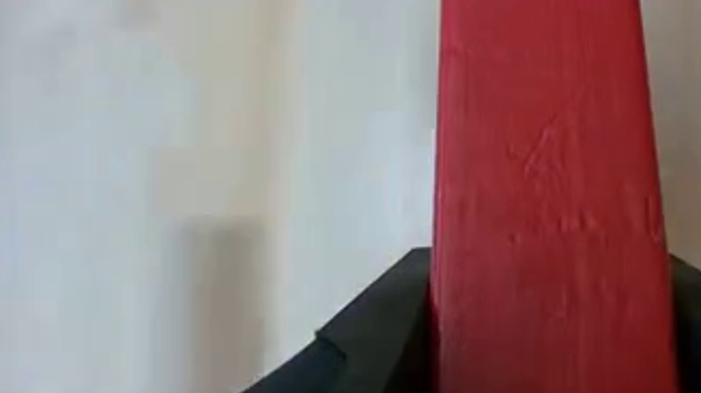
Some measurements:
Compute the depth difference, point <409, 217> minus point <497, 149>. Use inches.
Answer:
Roughly 5 inches farther from the camera.
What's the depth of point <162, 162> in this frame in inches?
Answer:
Close to 9 inches.
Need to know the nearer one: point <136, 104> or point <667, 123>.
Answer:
Looks like point <667, 123>.
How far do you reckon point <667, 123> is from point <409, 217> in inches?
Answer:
It's about 3 inches.
